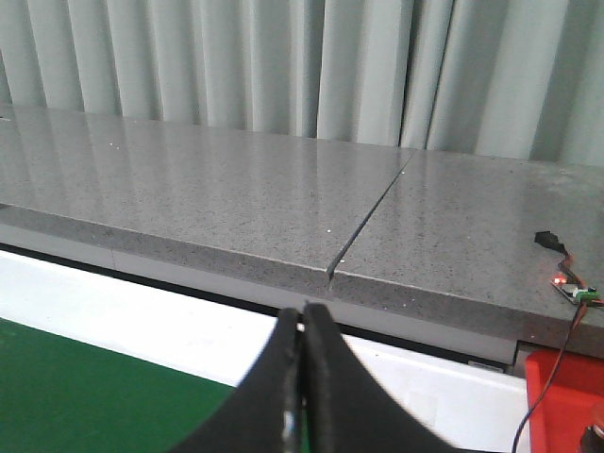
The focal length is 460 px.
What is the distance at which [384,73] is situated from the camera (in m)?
1.08

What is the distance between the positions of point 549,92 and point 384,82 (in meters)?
0.35

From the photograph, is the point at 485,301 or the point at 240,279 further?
the point at 240,279

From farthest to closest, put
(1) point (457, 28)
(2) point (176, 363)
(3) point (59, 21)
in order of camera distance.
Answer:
(3) point (59, 21), (1) point (457, 28), (2) point (176, 363)

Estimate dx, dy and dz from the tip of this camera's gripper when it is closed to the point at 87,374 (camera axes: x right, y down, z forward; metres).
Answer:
(-0.206, 0.120, 0.333)

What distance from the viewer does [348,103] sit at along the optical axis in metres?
1.18

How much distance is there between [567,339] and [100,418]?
0.46 meters

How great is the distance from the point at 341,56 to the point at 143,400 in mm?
926

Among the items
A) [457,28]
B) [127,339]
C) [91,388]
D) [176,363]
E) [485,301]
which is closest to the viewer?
[91,388]

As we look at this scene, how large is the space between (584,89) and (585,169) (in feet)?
0.58

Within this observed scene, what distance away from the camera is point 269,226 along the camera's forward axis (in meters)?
0.69

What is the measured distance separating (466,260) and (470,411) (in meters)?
0.19

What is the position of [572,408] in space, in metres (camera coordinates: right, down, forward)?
(0.291, 0.205, 0.499)

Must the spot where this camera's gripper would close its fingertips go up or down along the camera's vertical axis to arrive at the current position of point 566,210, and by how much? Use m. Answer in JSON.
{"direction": "up", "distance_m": 0.040}

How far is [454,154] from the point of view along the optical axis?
1.07m

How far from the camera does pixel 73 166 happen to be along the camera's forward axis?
960 millimetres

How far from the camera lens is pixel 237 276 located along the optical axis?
635 millimetres

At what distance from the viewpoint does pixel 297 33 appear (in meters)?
1.14

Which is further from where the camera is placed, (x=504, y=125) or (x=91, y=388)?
(x=504, y=125)

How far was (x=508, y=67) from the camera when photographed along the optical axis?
1.03 meters

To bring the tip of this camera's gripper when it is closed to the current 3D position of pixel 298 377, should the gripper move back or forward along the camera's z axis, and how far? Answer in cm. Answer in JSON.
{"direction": "back", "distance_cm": 2.9}

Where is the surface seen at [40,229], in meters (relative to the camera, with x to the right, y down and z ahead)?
(-0.421, 0.023, 0.762)

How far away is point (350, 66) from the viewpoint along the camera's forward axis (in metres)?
1.14

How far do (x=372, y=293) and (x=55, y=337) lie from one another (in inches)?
14.04

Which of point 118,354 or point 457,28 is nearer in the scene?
point 118,354

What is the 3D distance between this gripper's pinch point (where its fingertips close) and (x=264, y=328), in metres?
0.53

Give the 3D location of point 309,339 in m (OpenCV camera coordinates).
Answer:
(0.002, 0.026, 0.096)
